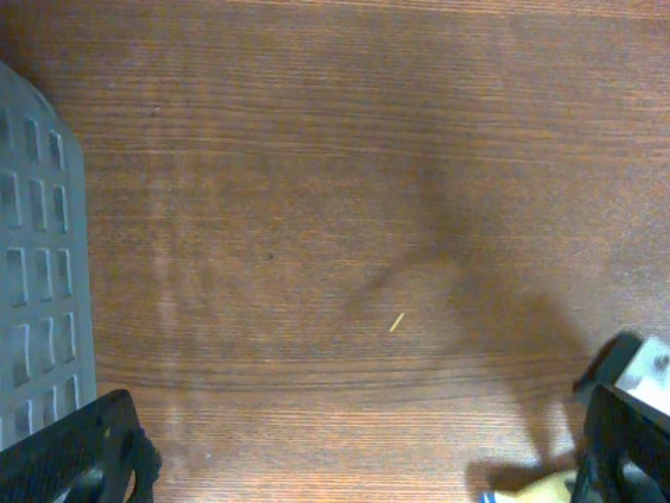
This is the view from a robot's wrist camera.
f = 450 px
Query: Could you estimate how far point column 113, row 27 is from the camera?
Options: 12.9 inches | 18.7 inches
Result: 12.9 inches
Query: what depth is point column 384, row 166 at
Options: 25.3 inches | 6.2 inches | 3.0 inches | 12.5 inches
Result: 12.5 inches
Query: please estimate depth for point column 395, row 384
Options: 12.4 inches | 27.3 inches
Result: 12.4 inches
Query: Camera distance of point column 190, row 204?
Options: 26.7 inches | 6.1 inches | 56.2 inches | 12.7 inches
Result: 12.7 inches
